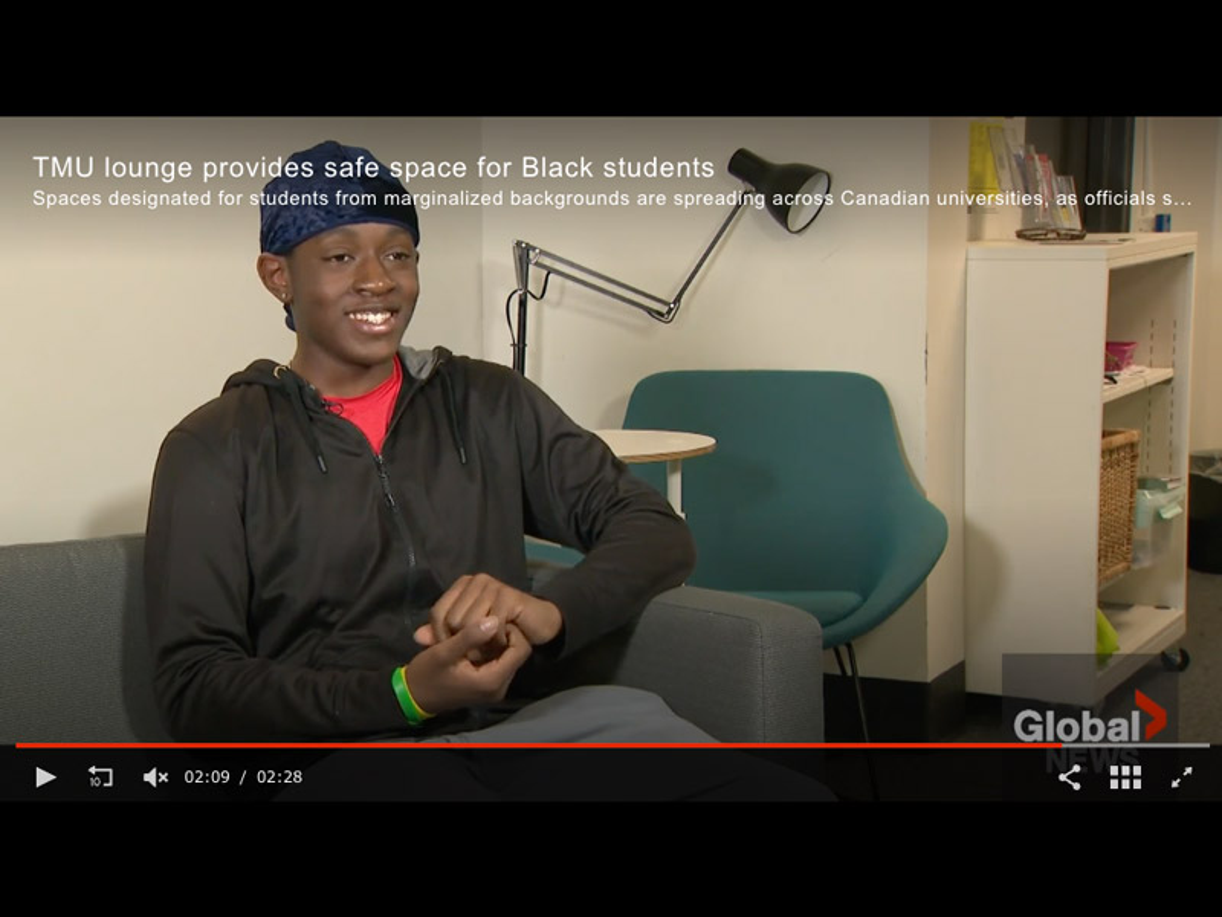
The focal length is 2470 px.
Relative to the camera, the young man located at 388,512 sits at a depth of 3.4m.
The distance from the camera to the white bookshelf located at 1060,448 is 4.8m.
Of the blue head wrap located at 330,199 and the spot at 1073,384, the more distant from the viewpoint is the spot at 1073,384.
